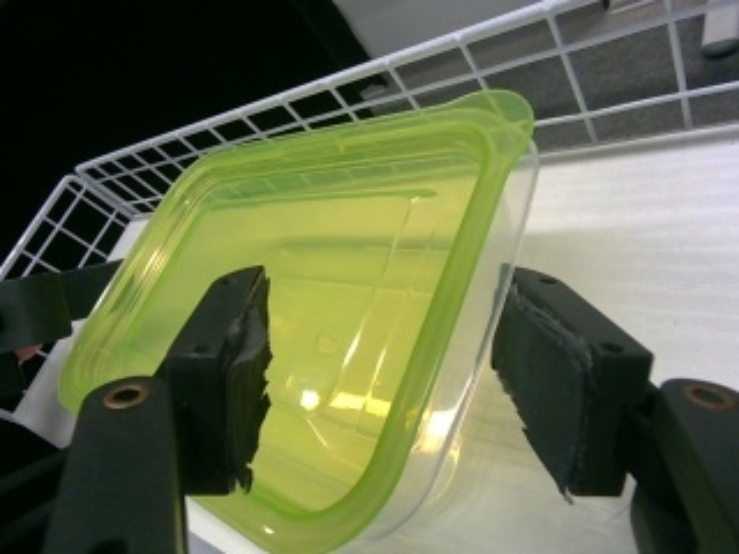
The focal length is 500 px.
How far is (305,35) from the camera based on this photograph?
1.41 metres

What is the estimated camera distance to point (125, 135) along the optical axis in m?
1.13

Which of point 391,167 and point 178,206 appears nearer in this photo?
point 391,167

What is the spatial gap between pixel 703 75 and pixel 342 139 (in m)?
1.33

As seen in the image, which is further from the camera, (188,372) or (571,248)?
(571,248)

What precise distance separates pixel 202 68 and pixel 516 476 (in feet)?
4.37

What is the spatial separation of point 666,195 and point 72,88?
1.20 meters

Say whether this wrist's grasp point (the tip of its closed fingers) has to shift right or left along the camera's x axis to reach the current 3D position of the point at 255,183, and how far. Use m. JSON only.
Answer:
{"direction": "left", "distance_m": 0.046}

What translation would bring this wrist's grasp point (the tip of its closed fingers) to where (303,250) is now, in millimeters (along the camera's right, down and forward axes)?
(-25, -18, 65)

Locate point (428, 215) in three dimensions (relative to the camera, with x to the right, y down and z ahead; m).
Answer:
(0.017, -0.018, 0.145)

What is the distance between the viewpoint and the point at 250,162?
18.5 centimetres

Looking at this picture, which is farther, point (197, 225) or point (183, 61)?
point (183, 61)

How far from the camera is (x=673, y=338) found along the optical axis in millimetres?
127

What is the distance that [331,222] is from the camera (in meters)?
0.17

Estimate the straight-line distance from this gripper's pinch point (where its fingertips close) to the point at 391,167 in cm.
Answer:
5.9

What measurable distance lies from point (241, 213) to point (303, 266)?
0.04 meters

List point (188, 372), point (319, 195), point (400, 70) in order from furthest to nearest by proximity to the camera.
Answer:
point (400, 70) > point (319, 195) > point (188, 372)

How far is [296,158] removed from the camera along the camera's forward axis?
0.17 metres

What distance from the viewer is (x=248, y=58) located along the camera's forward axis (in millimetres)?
1316

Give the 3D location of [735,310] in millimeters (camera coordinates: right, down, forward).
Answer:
(86, 8, 123)

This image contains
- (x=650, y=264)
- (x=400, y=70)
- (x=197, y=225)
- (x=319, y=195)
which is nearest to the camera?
(x=650, y=264)

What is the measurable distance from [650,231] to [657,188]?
0.01m

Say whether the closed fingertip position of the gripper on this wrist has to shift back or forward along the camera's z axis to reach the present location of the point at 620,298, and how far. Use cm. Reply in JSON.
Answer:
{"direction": "forward", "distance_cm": 2.6}

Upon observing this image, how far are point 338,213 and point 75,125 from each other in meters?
1.12

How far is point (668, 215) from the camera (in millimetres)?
143

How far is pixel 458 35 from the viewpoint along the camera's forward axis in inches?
5.90

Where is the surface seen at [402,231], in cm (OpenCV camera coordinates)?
(1.0, -1.3, 15.0)
